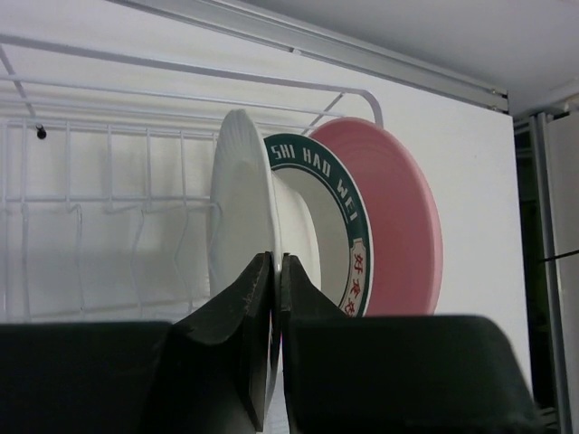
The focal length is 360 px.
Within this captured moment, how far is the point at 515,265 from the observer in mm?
544

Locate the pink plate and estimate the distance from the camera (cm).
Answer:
[403,217], 22.4 cm

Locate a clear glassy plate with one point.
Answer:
[237, 199]

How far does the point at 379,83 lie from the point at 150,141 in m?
0.301

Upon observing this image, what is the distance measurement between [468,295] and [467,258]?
0.052 meters

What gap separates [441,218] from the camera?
1.596 ft

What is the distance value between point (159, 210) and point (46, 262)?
98 millimetres

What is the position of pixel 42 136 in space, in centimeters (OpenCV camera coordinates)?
(-21.2, -6.8, 29.7)

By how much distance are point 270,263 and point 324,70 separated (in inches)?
14.20

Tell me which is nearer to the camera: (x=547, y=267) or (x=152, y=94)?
(x=152, y=94)

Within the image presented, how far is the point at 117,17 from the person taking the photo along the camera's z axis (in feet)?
1.098

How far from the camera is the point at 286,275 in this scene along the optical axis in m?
0.115

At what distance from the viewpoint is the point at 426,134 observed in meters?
0.493

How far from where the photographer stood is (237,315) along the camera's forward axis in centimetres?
8.3

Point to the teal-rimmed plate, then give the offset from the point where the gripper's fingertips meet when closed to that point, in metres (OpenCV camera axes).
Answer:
[341, 217], offset (0.039, -0.018, 0.084)

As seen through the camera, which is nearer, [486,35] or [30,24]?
[30,24]

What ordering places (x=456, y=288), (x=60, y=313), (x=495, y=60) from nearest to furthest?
(x=60, y=313), (x=456, y=288), (x=495, y=60)

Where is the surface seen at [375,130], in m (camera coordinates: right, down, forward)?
(0.059, -0.062, 0.253)

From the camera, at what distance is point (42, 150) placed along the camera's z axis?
11.64 inches

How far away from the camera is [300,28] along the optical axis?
433 mm
